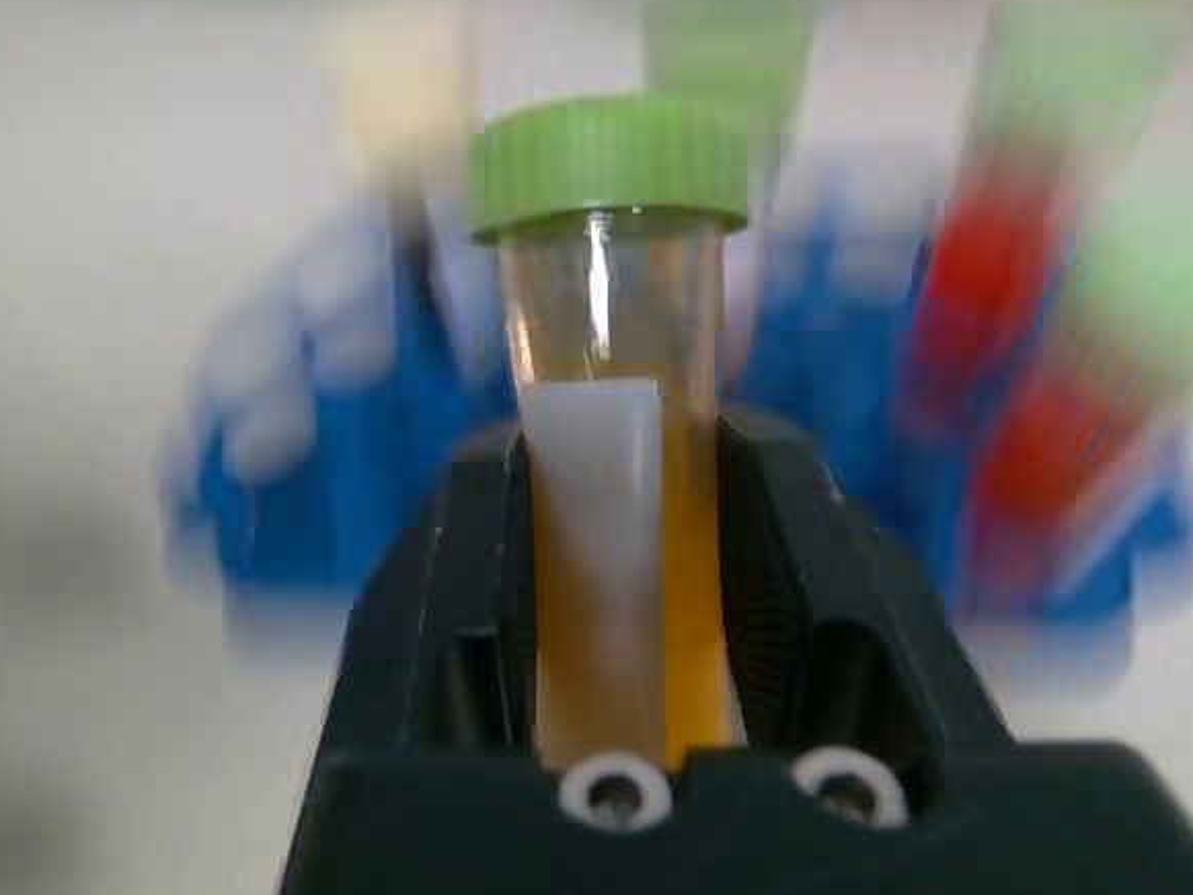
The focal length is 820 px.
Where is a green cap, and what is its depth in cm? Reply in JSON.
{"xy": [629, 150], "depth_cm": 8.3}
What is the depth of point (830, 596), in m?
0.067
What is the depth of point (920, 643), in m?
0.064
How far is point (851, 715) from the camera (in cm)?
6.8
